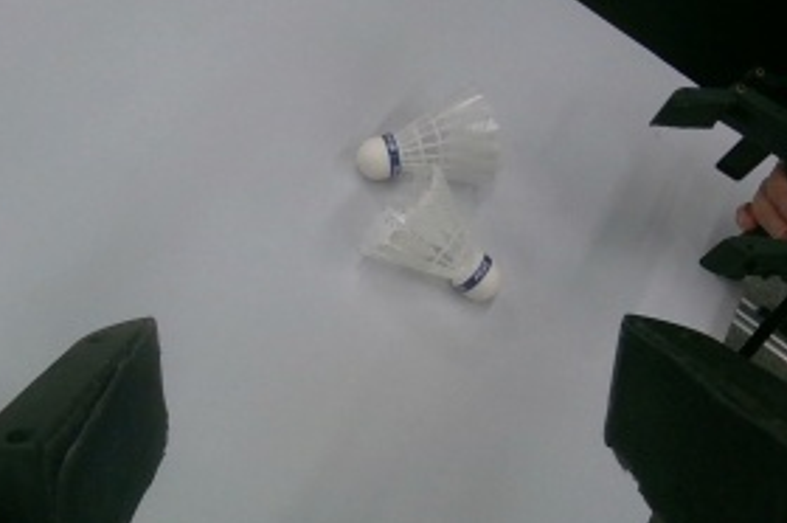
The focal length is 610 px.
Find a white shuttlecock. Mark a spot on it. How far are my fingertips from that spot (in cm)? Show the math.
Where the fingertips would meet: at (378, 355), depth: about 11.4 cm
White shuttlecock: at (448, 139), depth: about 35.9 cm
Ahead = object depth - fingertip depth = 35.9 - 11.4 = 24.5 cm
Right of the fingertips: about 6.2 cm
Down from the fingertips: about -11.1 cm
Total distance = sqrt(ahead^2 + right^2 + down^2) = sqrt(24.5^2 + 6.2^2 + (-11.1)^2) = 27.6 cm
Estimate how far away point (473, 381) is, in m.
0.34
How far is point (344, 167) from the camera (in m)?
0.38
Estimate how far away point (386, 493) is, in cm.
30.5
